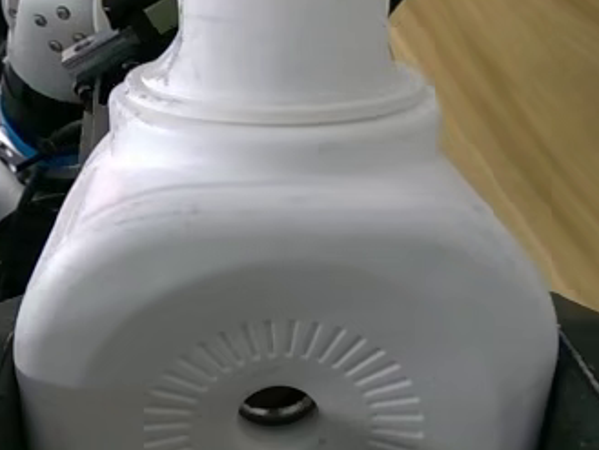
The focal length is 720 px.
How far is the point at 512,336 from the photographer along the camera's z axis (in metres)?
0.07

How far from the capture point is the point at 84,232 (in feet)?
0.22

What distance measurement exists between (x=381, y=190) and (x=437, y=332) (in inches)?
0.60

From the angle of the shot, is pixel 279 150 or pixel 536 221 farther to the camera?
pixel 536 221

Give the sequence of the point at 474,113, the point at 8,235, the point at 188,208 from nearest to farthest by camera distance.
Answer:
the point at 188,208 → the point at 8,235 → the point at 474,113

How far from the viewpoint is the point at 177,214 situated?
0.07 meters

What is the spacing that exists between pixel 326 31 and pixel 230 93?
0.44 inches

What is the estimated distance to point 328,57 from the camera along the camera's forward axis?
0.232 feet

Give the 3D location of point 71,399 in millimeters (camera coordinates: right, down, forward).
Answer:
(-23, 18, 71)

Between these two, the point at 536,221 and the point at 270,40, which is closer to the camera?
the point at 270,40

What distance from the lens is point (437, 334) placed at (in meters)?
0.07

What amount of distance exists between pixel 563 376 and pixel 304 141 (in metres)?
0.04

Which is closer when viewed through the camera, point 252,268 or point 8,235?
point 252,268

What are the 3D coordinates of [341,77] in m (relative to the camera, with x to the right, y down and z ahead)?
(0.004, -0.015, 0.072)

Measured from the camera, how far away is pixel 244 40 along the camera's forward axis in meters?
0.07

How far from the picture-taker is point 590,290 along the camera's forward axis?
14.71 inches

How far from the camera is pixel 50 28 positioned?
30.5cm

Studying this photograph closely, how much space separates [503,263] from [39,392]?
48 mm

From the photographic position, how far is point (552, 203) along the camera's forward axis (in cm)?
40.8

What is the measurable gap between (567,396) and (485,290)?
16 mm

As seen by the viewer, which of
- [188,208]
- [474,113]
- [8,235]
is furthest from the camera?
[474,113]

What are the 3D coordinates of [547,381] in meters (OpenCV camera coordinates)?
(0.026, 0.017, 0.079)
